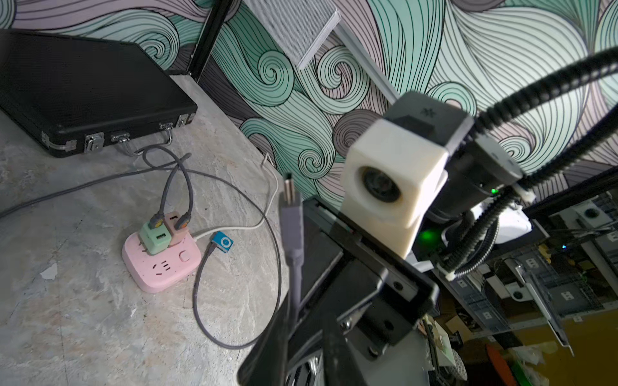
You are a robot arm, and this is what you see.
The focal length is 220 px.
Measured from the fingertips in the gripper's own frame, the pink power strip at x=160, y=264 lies 0.23 m to the left, 0.16 m down and 0.20 m forward.
